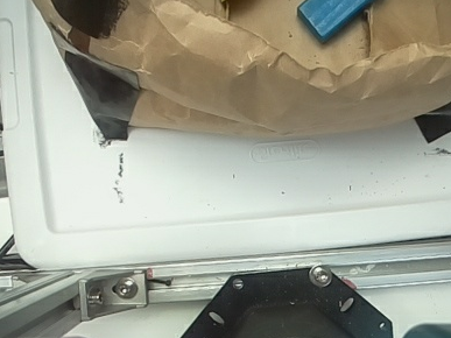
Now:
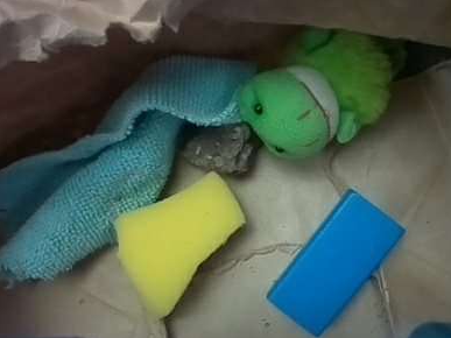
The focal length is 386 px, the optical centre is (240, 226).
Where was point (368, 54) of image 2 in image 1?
out of view
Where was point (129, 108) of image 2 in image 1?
out of view
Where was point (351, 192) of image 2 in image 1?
out of view
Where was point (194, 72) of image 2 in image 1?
out of view
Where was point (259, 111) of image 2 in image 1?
out of view
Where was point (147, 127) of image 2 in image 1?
out of view
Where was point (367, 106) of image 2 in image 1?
out of view
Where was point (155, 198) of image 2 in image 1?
out of view
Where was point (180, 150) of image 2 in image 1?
out of view
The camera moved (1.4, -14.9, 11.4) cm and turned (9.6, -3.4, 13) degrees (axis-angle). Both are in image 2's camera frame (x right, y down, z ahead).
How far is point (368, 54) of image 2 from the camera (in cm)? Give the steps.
Match in image 1: out of view, so can't triangulate
Estimated depth: about 14.8 cm
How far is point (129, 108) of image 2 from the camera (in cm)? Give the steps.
Match in image 1: out of view, so can't triangulate
Estimated depth: about 13.9 cm
